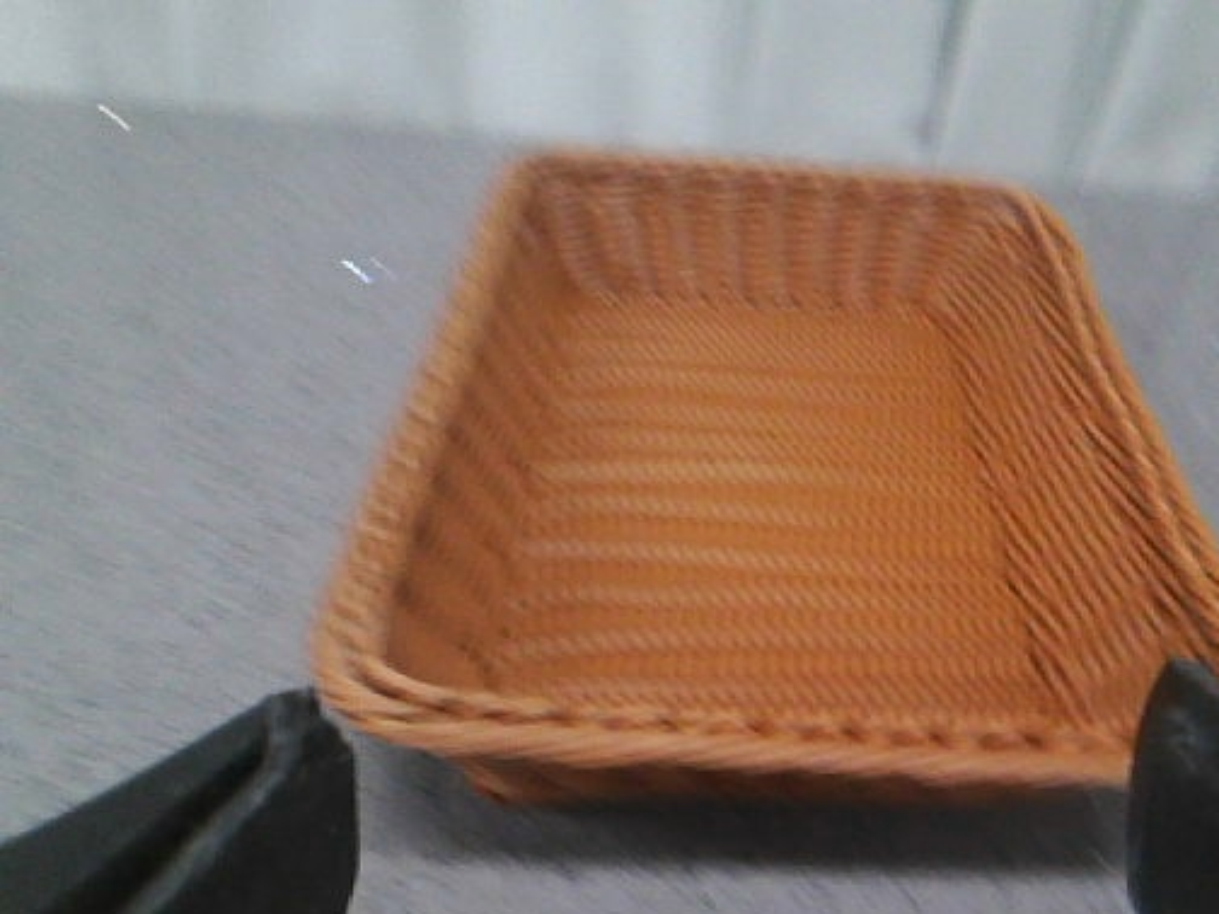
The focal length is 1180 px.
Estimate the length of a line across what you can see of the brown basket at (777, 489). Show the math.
True size: about 24.3 cm
Edges: (377, 478), (1177, 473)
Apparent size = sqrt((1177 - 377)^2 + (478 - 473)^2) = 800 px
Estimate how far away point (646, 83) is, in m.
0.683
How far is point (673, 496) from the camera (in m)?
0.428
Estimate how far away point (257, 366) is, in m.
0.480
